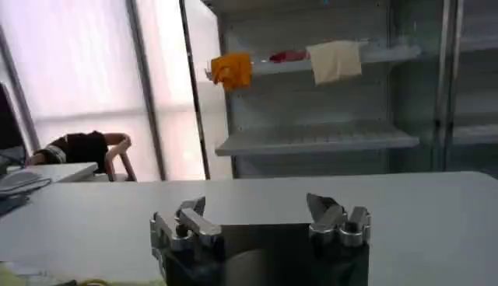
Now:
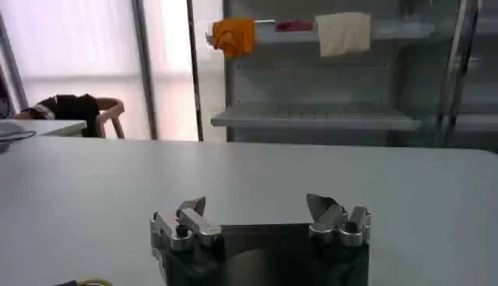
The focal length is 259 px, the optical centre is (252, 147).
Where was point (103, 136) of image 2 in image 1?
[112, 174]
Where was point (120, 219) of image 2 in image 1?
[138, 271]
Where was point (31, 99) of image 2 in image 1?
[43, 139]
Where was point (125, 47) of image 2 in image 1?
[129, 84]
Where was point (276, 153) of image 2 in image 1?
[279, 188]
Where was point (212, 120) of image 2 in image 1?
[217, 150]
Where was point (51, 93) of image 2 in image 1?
[62, 133]
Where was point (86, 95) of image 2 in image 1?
[95, 132]
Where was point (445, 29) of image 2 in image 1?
[431, 49]
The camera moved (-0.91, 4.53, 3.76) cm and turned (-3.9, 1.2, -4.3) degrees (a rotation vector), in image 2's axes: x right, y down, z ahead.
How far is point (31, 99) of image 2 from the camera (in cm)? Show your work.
Match in image 1: (43, 139)
Lens distortion: small
With the camera's turn undone = (43, 139) rotated by (3.9, -1.2, 4.3) degrees = (34, 105)
Shift in y = 105 - 99 = 6 px, too small to triangulate
Estimated depth ≈ 215.6 cm
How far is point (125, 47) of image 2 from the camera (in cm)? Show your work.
Match in image 1: (129, 84)
Lens distortion: small
With the camera's turn undone = (129, 84) rotated by (3.9, -1.2, 4.3) degrees = (126, 55)
Shift in y = 55 - 47 = 8 px, too small to triangulate
Estimated depth ≈ 184.4 cm
